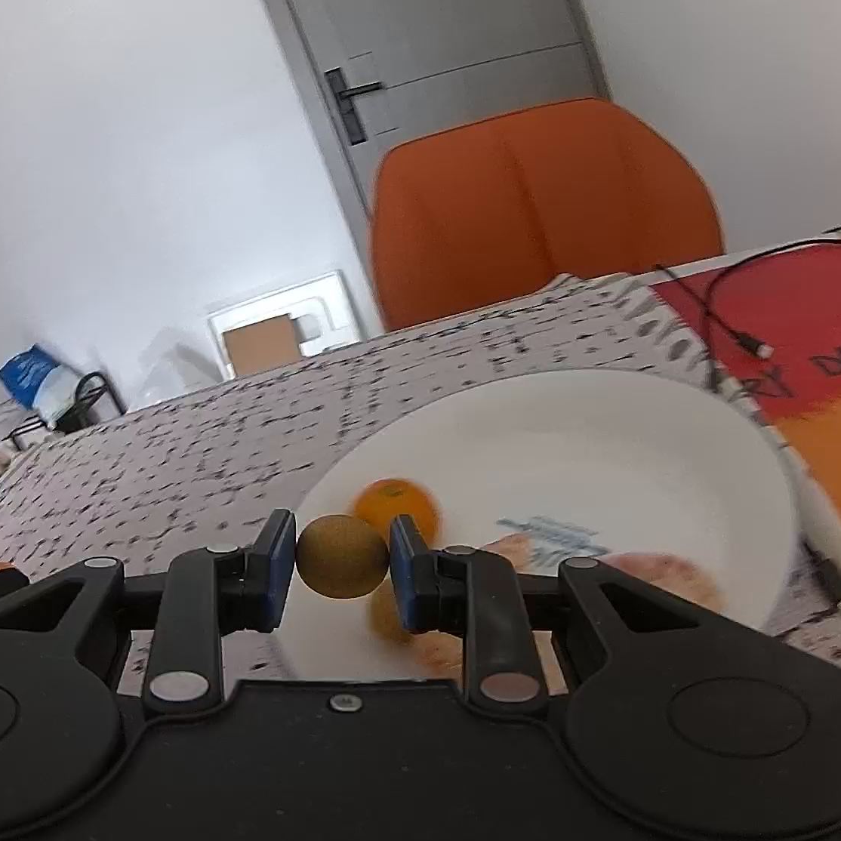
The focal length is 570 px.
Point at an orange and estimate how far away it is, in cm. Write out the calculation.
Position in the image: (386, 499)
Endpoints: (353, 505), (438, 515)
Size in pixels = sqrt((438 - 353)^2 + (515 - 505)^2) = 86 px
Physical size ≈ 3.7 cm
Distance from the camera = focal length * physical size / size in pixels = 570 * 3.7 / 86 = 24.5 cm
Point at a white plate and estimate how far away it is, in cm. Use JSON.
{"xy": [604, 462], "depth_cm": 24.2}
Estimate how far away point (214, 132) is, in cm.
155.3
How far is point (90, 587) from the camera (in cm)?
8.0
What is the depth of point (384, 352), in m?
0.480
